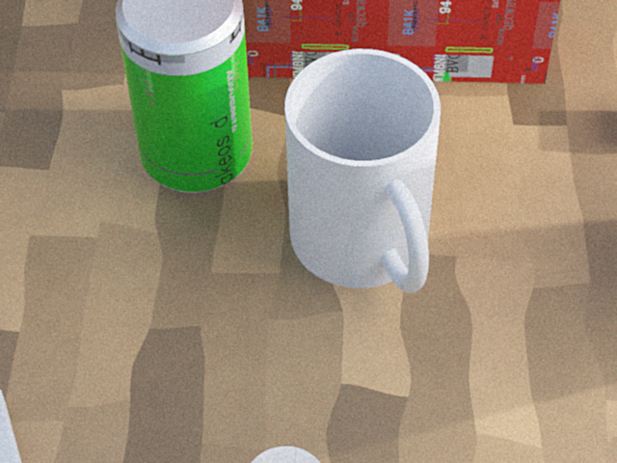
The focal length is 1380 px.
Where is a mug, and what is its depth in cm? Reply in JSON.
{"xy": [362, 196], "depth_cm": 69.1}
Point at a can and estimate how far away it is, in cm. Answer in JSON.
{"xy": [187, 90], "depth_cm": 72.2}
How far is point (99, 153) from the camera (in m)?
0.81
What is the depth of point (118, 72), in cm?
85.3
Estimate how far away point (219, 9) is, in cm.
71.3
